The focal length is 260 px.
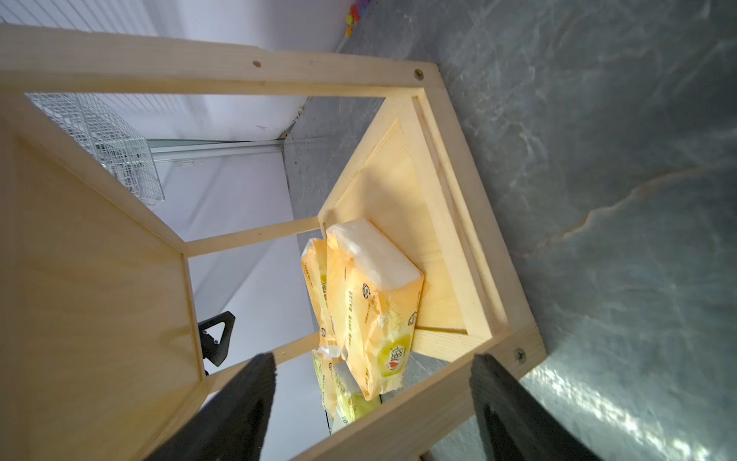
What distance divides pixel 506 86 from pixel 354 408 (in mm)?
390

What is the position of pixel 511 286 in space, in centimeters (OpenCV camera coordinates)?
(7.8, 3.1, 14.2)

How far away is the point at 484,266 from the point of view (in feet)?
0.464

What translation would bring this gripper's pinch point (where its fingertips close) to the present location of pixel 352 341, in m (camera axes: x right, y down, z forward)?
(-0.020, 0.050, 0.146)

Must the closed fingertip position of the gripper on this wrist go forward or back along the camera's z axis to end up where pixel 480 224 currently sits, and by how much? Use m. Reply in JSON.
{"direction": "forward", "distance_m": 0.051}

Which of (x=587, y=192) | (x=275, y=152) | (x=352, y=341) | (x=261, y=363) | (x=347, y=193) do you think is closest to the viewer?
(x=261, y=363)

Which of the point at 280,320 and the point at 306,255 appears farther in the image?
the point at 280,320

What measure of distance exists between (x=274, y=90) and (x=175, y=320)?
9.86 inches

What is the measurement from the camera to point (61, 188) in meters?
0.142

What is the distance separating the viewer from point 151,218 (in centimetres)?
23.8

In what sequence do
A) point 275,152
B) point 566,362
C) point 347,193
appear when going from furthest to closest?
point 275,152
point 347,193
point 566,362

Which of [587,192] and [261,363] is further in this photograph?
[587,192]

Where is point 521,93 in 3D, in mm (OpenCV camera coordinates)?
(75, -60, 127)

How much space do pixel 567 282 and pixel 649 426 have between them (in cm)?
5.9

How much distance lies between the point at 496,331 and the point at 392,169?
13.5cm

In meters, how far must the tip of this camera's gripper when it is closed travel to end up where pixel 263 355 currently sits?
0.043

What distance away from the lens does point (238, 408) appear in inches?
2.82

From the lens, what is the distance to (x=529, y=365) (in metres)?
0.134

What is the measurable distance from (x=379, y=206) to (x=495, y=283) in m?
0.135

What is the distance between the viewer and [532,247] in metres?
0.136

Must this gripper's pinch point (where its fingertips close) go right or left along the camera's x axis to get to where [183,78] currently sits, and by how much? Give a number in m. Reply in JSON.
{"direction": "left", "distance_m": 0.083}

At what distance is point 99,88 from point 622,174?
206 millimetres

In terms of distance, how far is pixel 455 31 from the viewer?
15.3 cm

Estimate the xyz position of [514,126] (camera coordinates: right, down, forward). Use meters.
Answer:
(0.075, -0.047, 0.133)

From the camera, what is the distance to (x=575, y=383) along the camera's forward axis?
5.13 inches

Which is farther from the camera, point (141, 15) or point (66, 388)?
point (141, 15)

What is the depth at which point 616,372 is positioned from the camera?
0.114 meters
